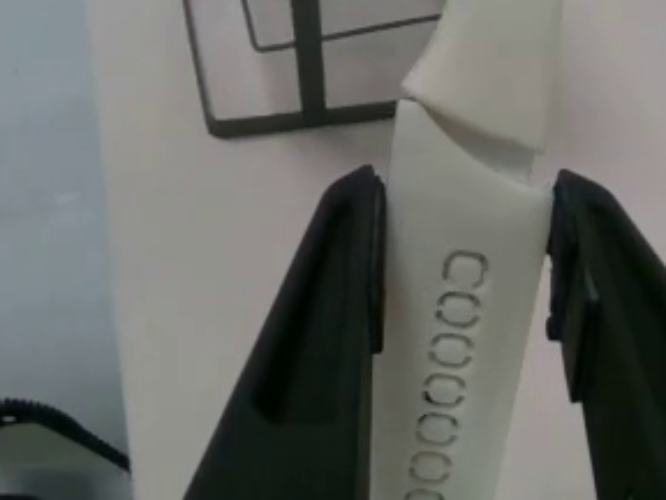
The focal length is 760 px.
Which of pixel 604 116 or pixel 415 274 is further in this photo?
pixel 604 116

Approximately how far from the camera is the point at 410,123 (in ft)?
0.35

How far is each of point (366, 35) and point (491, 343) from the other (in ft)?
0.96

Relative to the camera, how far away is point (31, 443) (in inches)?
31.15

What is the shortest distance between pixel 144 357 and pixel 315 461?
0.800 feet

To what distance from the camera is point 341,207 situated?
0.370ft

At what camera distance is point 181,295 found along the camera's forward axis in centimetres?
32.0

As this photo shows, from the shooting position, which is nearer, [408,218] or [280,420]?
[280,420]

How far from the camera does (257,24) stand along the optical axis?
0.39 meters

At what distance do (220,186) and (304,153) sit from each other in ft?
0.13

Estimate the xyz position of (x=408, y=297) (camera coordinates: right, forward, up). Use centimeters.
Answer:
(1.2, 11.8, -0.7)

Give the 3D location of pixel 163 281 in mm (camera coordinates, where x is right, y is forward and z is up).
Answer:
(-70, 324, -13)

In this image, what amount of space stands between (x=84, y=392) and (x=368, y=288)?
964 millimetres

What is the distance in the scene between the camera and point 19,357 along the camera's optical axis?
1015 millimetres

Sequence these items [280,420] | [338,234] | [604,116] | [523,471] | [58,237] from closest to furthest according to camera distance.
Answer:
[280,420] < [338,234] < [523,471] < [604,116] < [58,237]

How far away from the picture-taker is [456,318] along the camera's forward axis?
0.389 ft

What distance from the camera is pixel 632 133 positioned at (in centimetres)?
35.3

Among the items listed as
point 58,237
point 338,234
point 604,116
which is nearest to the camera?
point 338,234

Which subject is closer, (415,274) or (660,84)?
(415,274)

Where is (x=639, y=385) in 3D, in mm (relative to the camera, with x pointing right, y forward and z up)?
(34, 80, -15)

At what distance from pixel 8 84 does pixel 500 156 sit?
129.1 cm

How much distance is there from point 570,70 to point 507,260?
0.29 meters

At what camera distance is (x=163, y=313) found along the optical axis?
0.32 m
